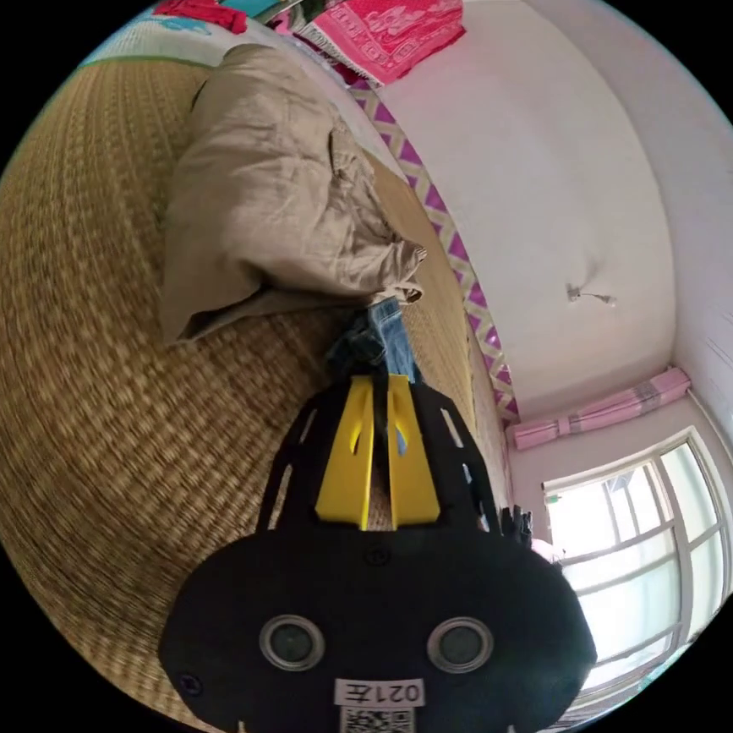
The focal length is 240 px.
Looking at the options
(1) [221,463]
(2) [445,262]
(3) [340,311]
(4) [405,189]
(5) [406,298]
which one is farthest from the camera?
(2) [445,262]

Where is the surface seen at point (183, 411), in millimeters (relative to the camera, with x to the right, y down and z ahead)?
(-80, 19, 86)

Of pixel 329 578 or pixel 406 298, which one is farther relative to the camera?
pixel 406 298

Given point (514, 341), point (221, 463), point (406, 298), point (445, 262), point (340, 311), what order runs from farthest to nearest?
point (514, 341) → point (445, 262) → point (406, 298) → point (340, 311) → point (221, 463)

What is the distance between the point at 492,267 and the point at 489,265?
26 mm

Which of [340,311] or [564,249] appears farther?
[564,249]

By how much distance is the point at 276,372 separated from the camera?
13.6 centimetres

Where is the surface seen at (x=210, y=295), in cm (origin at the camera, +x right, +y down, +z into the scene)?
(-6.4, -2.9, 8.5)

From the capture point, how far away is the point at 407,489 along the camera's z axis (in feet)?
0.220

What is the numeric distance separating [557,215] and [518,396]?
1.527m

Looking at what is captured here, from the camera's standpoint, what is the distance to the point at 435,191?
127.2 cm

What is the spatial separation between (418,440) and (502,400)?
2.247 metres

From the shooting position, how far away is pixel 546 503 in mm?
1343

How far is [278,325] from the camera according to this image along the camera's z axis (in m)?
0.148

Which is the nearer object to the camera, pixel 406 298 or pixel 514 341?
pixel 406 298

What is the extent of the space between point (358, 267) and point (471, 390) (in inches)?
26.08

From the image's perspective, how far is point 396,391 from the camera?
0.360ft

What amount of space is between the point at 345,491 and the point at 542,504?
208.7cm

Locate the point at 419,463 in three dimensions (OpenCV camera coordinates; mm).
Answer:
(17, 32, 74)

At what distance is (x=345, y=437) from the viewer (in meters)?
0.085

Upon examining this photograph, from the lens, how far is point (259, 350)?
0.132 m

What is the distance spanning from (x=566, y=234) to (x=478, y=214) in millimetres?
650

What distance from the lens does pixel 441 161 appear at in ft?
3.759
